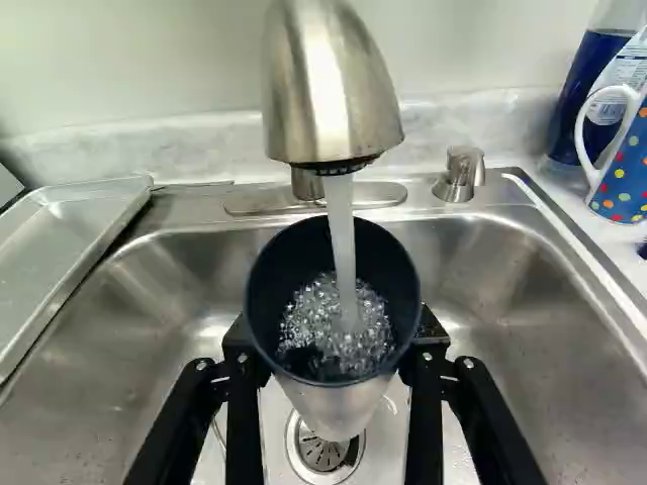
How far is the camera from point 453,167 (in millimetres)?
304

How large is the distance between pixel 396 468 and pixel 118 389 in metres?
0.366

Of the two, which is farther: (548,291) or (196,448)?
(548,291)

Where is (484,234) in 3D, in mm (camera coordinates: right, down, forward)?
(195, -22, 310)

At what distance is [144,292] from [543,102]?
0.627m

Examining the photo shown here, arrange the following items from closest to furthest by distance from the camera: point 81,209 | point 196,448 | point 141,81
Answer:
point 196,448
point 141,81
point 81,209

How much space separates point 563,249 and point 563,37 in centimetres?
28.5

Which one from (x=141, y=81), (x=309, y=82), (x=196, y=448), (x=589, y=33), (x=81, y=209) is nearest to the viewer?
(x=309, y=82)

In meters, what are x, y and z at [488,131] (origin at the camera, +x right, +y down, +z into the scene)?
(0.231, -0.178, 0.354)

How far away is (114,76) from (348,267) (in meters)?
0.451

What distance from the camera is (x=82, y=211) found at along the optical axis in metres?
0.387

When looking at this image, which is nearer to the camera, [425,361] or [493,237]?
[425,361]

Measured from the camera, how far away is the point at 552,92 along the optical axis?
327 mm

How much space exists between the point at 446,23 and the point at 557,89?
18.9 centimetres

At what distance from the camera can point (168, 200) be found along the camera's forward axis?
14.95 inches

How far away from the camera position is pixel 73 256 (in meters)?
0.266

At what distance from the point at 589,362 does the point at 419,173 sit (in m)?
0.296

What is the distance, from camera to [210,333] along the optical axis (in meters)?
0.426

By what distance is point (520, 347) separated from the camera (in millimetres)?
304

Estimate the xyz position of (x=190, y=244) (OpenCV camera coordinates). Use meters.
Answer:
(-0.202, -0.012, 0.344)

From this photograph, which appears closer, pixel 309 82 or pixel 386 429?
pixel 309 82

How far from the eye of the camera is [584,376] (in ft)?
0.709

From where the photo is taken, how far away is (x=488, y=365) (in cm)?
35.6
